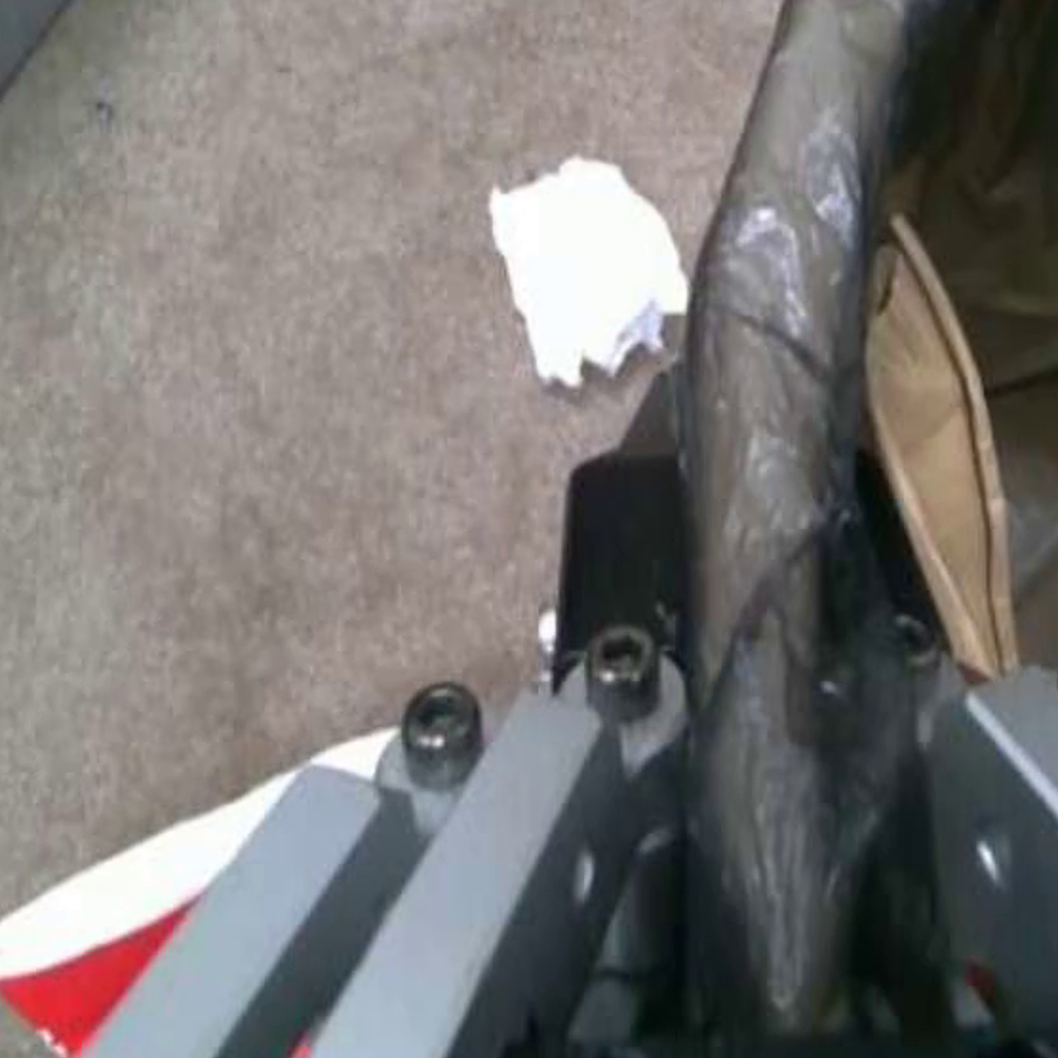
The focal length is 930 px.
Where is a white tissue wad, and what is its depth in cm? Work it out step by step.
Location: (583, 242)
Endpoints: (560, 170), (623, 359)
Size in pixels = √((623 − 560)² + (359 − 170)²) = 199 px
Actual size ≈ 10.6 cm
Distance from the camera = focal length × actual size / size in pixels = 930 × 10.6 / 199 = 49.5 cm
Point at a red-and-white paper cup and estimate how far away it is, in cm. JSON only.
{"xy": [69, 956], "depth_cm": 30.3}
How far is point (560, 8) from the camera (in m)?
0.607
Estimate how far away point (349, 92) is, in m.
0.557
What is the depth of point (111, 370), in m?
0.472
